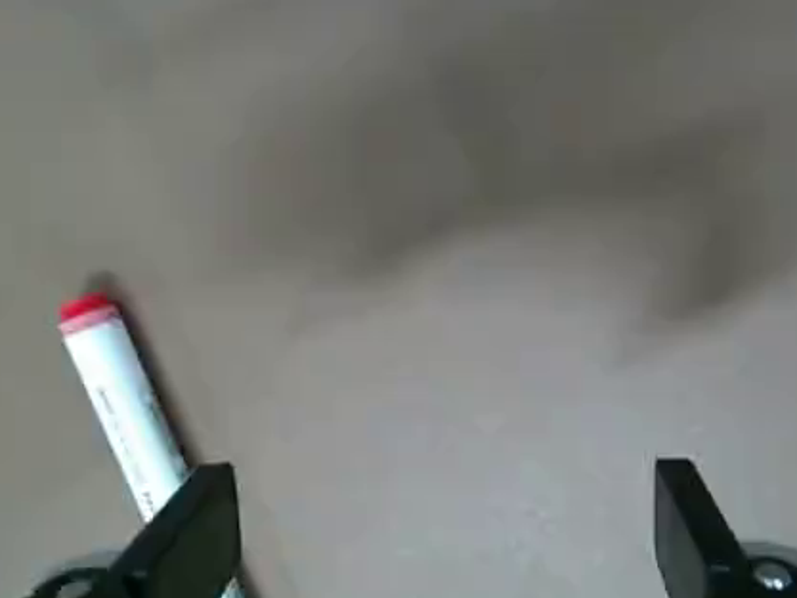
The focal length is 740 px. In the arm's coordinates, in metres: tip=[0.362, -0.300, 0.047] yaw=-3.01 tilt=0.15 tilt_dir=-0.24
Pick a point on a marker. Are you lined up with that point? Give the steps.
Marker: at (96, 337)
Going straight down, the gripper lands at: (484, 418)
Error right in the image ≈ -0.108 m
Error up in the image ≈ 0.021 m
Image right, in the arm's axes = (cos(yaw), sin(yaw)) = (cos(-3.01), sin(-3.01)) = (-0.991, -0.131)
Image up, in the arm's axes = (-sin(yaw), cos(yaw)) = (0.131, -0.991)
Move = error right × image right + error up × image up = -0.108 × (-0.991, -0.131) + 0.021 × (0.131, -0.991) = (0.110, -0.007) m
Goal = tip + move = (0.362, -0.300) + (0.110, -0.007) = (0.472, -0.307) m
Length of the move = √(0.110² + (-0.007)²) = 0.110 m
Lined up (within 0.02 m)? 0.110 ≥ 0.02, so no
